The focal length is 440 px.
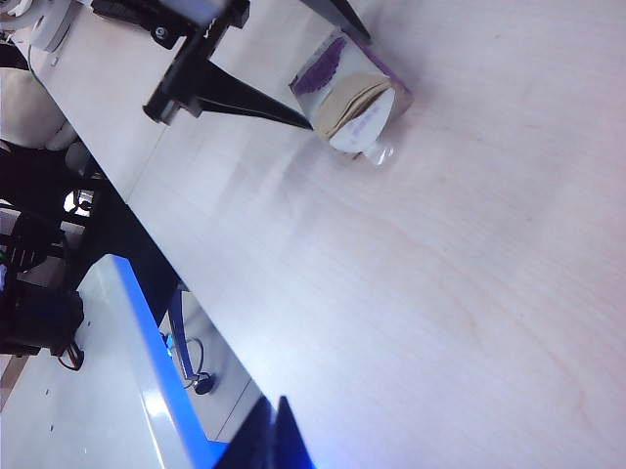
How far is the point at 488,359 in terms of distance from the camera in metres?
0.19

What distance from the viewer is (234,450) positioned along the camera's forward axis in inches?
3.09

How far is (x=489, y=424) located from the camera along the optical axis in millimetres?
180

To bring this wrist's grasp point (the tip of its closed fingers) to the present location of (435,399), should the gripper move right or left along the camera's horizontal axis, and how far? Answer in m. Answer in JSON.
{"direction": "right", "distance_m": 0.061}

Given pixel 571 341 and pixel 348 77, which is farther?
pixel 348 77

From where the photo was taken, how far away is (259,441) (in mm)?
82

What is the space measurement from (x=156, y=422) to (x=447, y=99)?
0.957ft

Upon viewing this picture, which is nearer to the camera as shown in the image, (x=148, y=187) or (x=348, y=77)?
(x=348, y=77)

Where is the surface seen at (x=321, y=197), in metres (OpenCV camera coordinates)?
(0.002, -0.023, 0.289)

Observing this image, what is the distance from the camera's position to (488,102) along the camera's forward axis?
0.23 meters

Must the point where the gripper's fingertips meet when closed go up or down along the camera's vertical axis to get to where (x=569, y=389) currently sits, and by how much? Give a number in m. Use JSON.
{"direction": "down", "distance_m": 0.021}

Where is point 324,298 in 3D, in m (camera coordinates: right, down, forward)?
(0.003, 0.038, 0.261)

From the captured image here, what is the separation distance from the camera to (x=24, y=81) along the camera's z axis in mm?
1710

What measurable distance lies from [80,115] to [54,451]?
564 mm

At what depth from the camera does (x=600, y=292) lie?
16.8cm

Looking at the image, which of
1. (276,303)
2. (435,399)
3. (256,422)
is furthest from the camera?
(276,303)

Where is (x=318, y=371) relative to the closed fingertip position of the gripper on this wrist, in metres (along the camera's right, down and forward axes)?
(0.009, 0.040, 0.151)

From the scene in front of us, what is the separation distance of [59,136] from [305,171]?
1.95m

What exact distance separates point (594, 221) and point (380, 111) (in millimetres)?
118

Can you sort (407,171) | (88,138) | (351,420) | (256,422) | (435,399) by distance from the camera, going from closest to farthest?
(256,422), (435,399), (351,420), (407,171), (88,138)

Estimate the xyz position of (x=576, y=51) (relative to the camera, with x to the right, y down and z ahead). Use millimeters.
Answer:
(117, -83, 203)

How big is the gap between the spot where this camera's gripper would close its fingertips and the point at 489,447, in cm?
12.2

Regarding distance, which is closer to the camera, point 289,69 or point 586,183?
point 586,183

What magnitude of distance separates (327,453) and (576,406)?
0.398ft

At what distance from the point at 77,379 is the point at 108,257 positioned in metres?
0.13

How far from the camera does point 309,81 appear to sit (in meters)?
0.28

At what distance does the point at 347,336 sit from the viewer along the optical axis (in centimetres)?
24.1
